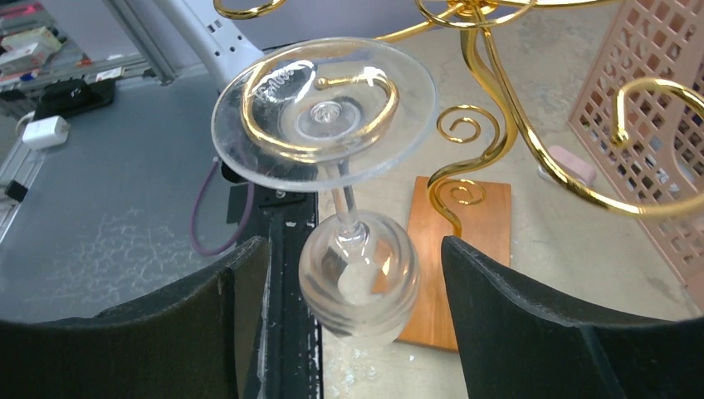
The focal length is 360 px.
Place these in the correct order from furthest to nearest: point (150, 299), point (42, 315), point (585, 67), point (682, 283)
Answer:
point (585, 67) → point (42, 315) → point (682, 283) → point (150, 299)

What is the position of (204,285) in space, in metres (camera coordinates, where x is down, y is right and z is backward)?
(0.020, -0.039, -0.092)

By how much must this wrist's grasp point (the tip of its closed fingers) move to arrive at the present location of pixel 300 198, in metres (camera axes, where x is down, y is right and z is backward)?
(-0.026, -0.082, -0.363)

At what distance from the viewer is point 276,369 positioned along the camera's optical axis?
393 millimetres

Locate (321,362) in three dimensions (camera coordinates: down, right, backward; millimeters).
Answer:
(173, -41, -398)

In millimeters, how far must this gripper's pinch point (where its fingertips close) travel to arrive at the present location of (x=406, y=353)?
282

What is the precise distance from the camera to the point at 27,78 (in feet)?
3.028

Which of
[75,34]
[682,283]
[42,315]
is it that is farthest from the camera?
[75,34]

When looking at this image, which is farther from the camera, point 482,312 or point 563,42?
point 563,42

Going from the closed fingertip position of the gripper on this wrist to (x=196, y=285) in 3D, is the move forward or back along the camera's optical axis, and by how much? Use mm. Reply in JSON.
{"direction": "back", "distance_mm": 57}

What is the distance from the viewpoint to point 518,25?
0.659 meters

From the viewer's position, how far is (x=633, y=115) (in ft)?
1.299

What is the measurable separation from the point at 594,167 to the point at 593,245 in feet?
0.383

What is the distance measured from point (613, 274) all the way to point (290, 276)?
372 mm

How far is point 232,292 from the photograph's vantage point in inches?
4.11

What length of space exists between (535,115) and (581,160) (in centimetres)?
12.5

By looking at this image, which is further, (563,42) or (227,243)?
(563,42)

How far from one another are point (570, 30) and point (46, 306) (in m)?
0.927

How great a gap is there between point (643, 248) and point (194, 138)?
2.193ft

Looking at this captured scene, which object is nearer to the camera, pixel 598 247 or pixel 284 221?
pixel 598 247

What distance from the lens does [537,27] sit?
646 millimetres

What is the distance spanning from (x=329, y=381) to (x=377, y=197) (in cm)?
23.8

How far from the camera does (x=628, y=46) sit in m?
0.381

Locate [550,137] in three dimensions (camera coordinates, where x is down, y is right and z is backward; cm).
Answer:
(-9.7, 27.2, -50.9)

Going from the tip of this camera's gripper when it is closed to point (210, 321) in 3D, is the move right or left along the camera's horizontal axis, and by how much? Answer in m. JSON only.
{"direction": "left", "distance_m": 0.035}

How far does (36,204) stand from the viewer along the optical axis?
1.972ft

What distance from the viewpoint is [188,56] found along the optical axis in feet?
2.372
